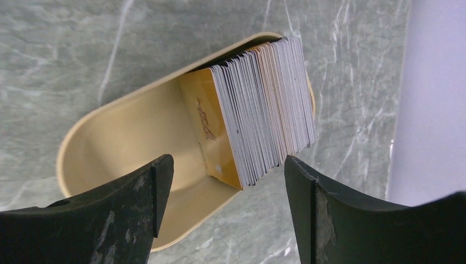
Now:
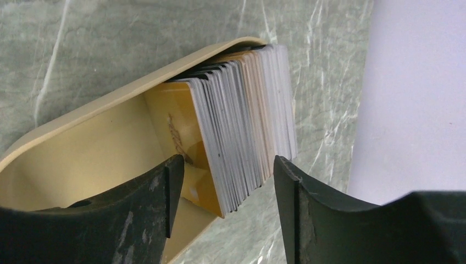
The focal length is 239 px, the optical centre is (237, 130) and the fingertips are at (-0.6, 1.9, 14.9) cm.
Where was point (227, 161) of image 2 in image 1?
[245, 137]
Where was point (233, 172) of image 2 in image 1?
[251, 148]
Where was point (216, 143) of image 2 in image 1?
[234, 121]
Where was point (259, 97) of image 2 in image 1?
[275, 82]
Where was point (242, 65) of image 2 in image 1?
[257, 54]
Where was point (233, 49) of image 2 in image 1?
[254, 43]
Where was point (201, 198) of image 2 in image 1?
[224, 173]
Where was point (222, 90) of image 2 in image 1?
[239, 75]
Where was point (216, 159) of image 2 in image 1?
[235, 135]
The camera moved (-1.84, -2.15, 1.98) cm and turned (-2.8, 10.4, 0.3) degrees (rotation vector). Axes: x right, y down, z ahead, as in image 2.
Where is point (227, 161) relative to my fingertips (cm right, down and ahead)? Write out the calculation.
Same point in image 1: (245, 137)
Lens distortion: small
Without the rotation = (245, 137) rotated by (2.8, -10.4, -0.3) degrees = (201, 125)
Parallax in y = 125 - 161 = -36 px
Pixels from centre = 125 - 130 = -5 px
Depth = (focal length · move down - pixels from centre · move ahead) / parallax = (239 · (-2.15) - (-5) · 1.98) / (-36) = (-513.85 - (-9.9)) / (-36) = -503.95 / (-36) = 14.0 cm
Right of the camera = (x - centre x) · depth / focal length = (227 - 237) · 14.0 / 239 = -0.6 cm
Down from the camera = (y - centre y) · depth / focal length = (161 - 130) · 14.0 / 239 = 1.8 cm
From the fingertips = (right, down, depth) - fingertips = (-0.6, 1.8, 14.0) - (-0.6, 1.9, 14.9) = (0.0, -0.1, -0.9) cm
Between the fingers? yes
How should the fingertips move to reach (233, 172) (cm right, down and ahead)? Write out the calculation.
Same point in image 1: (251, 148)
Lens distortion: small
Without the rotation = (251, 148) rotated by (2.8, -10.4, -0.3) degrees = (208, 136)
Parallax in y = 136 - 172 = -36 px
Pixels from centre = 136 - 130 = 6 px
Depth = (focal length · move down - pixels from centre · move ahead) / parallax = (239 · (-2.15) - 6 · 1.98) / (-36) = (-513.85 - 11.88) / (-36) = -525.73 / (-36) = 14.6 cm
Right of the camera = (x - centre x) · depth / focal length = (233 - 237) · 14.6 / 239 = -0.2 cm
Down from the camera = (y - centre y) · depth / focal length = (172 - 130) · 14.6 / 239 = 2.6 cm
From the fingertips = (right, down, depth) - fingertips = (-0.2, 2.6, 14.6) - (-0.6, 1.9, 14.9) = (0.4, 0.7, -0.3) cm
Between the fingers? yes
